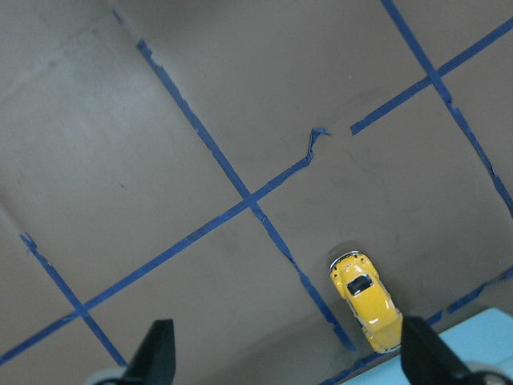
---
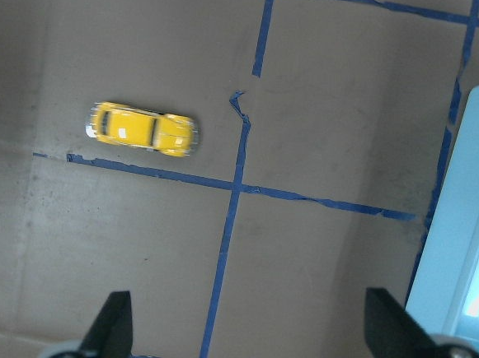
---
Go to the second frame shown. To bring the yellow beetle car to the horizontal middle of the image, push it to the right.
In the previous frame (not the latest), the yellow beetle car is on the right.
